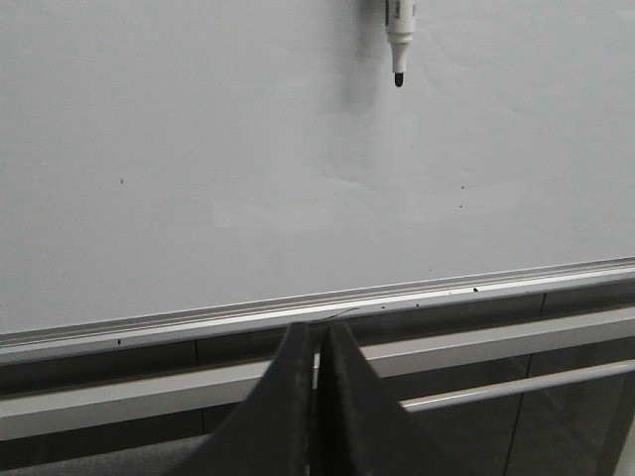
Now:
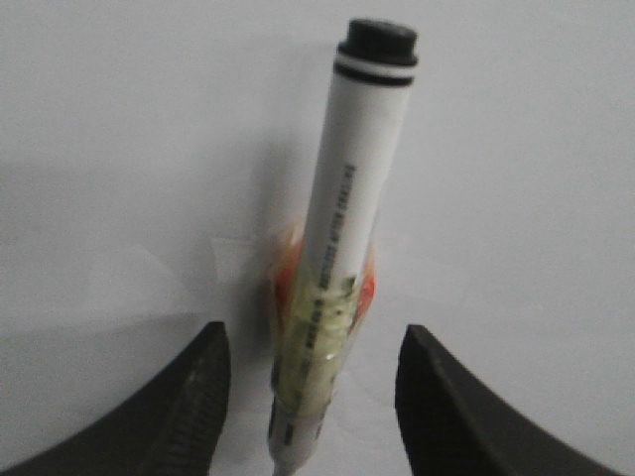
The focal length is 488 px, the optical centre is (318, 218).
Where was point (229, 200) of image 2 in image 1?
out of view
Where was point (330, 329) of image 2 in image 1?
out of view
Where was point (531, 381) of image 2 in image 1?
[560, 45]
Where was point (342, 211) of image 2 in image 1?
out of view
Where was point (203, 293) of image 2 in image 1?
out of view
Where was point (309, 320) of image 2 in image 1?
out of view
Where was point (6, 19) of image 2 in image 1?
out of view
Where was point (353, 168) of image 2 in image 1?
out of view
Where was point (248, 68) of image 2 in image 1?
out of view
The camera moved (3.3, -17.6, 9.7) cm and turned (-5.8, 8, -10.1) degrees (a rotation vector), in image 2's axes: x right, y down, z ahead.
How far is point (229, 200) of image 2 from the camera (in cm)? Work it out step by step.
Match in image 1: out of view, so can't triangulate
Depth by eye ~ 12.0 cm
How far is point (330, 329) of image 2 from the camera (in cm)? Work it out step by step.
Match in image 1: out of view, so can't triangulate
Depth by eye ~ 11.8 cm
